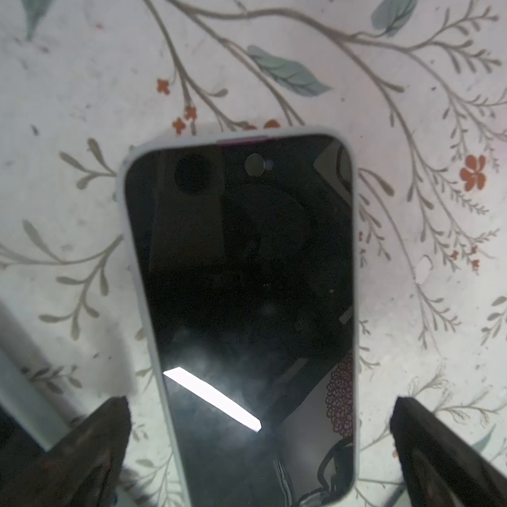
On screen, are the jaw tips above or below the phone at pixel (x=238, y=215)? Below
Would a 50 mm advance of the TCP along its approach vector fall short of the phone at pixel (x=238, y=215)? No
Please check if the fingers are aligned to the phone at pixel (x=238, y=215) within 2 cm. No
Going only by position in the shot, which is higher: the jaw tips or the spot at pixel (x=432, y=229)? The spot at pixel (x=432, y=229)
